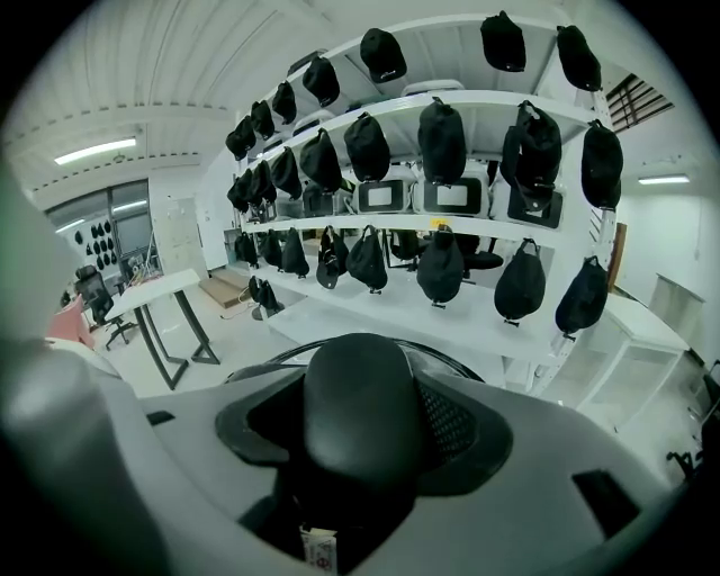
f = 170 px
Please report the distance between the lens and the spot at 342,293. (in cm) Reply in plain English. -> The distance from the camera to the spot at 342,293 is 89.6 centimeters.
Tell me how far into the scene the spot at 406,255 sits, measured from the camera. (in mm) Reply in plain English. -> The spot at 406,255 lies at roughly 1912 millimeters from the camera.
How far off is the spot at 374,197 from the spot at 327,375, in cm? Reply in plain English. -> A straight line from the spot at 327,375 to the spot at 374,197 would be 84.7 centimeters long.
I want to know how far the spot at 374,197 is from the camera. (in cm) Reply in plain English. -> The spot at 374,197 appears at a camera distance of 76.6 centimeters.
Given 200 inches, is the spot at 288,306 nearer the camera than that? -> yes
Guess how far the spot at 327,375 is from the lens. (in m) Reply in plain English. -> The spot at 327,375 is at a depth of 0.076 meters.
